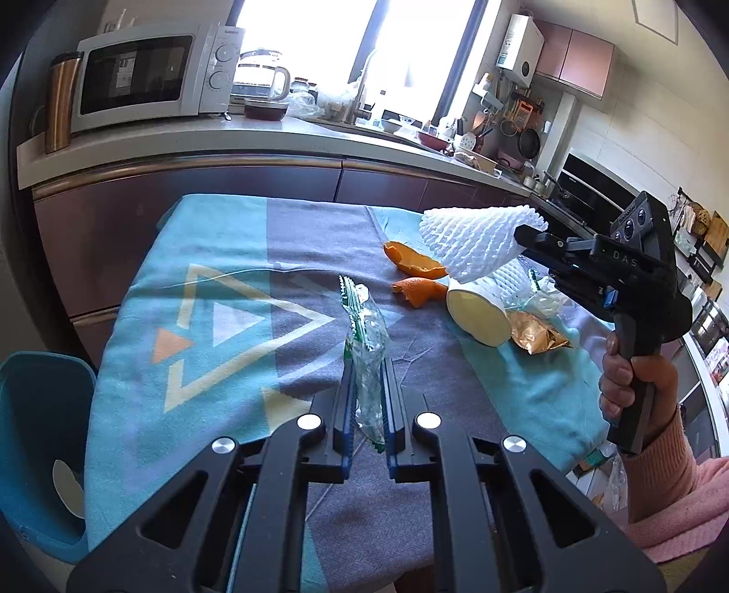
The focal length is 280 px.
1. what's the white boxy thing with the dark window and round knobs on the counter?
It's a microwave oven.
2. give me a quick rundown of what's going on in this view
It's a kitchen with a cloth-covered table in the middle, and a camera gripper is holding a clear and green wrapper over it. On the right, a person's hand holds a second black gripper that has a piece of white foam netting. There's more litter on the table, including orange peel, and a counter with appliances runs behind it.
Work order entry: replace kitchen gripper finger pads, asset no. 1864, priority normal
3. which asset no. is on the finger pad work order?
asset no. 1864
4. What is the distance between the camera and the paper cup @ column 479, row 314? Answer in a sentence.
I'd estimate 25.5cm.
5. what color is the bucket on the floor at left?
dark blue-teal
